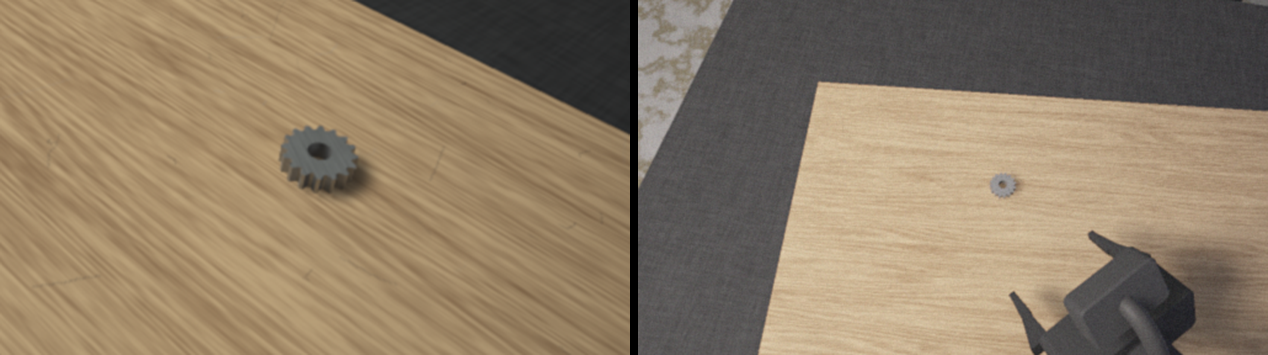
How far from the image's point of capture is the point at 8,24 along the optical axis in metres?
0.229

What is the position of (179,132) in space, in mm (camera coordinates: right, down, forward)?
(-53, -18, 201)

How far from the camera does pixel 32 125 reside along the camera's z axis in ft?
0.620

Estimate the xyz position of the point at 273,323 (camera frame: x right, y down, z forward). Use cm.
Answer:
(-1.2, 4.3, 15.3)

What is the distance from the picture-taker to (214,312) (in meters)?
0.151

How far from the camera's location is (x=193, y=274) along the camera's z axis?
0.159m

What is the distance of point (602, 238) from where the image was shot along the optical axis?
20.4 centimetres

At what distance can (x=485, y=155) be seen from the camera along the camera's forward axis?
8.88 inches

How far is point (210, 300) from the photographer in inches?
6.04

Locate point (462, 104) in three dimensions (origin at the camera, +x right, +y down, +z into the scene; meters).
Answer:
(0.067, -0.033, 0.248)

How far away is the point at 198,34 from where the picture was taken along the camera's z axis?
0.250 meters

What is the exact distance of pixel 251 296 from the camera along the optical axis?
0.516ft

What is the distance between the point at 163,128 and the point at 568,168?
0.168 m
